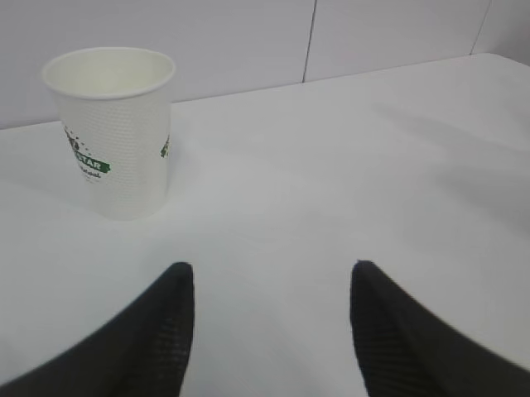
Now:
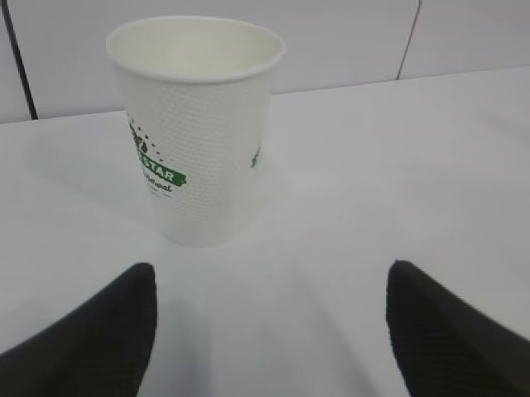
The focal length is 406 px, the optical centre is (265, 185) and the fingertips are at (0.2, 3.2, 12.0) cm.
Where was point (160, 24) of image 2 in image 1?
[83, 56]
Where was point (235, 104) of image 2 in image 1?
[139, 111]
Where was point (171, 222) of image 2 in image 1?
[103, 202]
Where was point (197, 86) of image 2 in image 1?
[109, 101]
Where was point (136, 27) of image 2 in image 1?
[64, 60]
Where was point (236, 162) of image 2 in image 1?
[147, 153]
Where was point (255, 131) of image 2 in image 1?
[160, 129]
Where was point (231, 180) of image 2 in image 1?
[146, 166]
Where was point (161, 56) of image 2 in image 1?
[86, 79]
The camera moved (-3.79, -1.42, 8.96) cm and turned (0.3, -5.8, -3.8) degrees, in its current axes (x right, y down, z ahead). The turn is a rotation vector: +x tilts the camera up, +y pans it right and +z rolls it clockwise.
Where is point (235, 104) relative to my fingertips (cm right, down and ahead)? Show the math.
Same point in image 1: (139, 111)
Lens distortion: small
Corrected for the turn = (139, 111) rotated by (-0.3, 5.8, 3.8) degrees = (188, 108)
Disparity in x = 188 - 235 = -47 px
Pixels from centre = 188 - 265 = -77 px
Depth = (focal length × move right - pixels from centre × move ahead) / disparity = (406 × (-3.79) - (-77) × 8.96) / (-47) = (-1538.74 - (-689.92)) / (-47) = -848.82 / (-47) = 18.1 cm
Right of the camera = (x - centre x) × depth / focal length = (235 - 265) × 18.1 / 406 = -1.3 cm
Down from the camera = (y - centre y) × depth / focal length = (104 - 185) × 18.1 / 406 = -3.6 cm
From the fingertips = (right, down, depth) - fingertips = (-1.3, -3.6, 18.1) - (0.2, 3.2, 12.0) = (-1.5, -6.8, 6.1) cm
Between the fingers? no
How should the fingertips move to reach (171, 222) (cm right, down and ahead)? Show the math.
Same point in image 1: (103, 202)
Lens distortion: small
Corrected for the turn = (103, 202) rotated by (-0.3, 5.8, 3.8) degrees = (148, 194)
Disparity in y = 194 - 222 = -28 px
Pixels from centre = 194 - 185 = 9 px
Depth = (focal length × move down - pixels from centre × move ahead) / disparity = (406 × (-1.42) - 9 × 8.96) / (-28) = (-576.52 - 80.64) / (-28) = -657.16 / (-28) = 23.5 cm
Right of the camera = (x - centre x) × depth / focal length = (171 - 265) × 23.5 / 406 = -5.4 cm
Down from the camera = (y - centre y) × depth / focal length = (222 - 185) × 23.5 / 406 = 2.1 cm
From the fingertips = (right, down, depth) - fingertips = (-5.4, 2.1, 23.5) - (0.2, 3.2, 12.0) = (-5.6, -1.1, 11.5) cm
Between the fingers? no
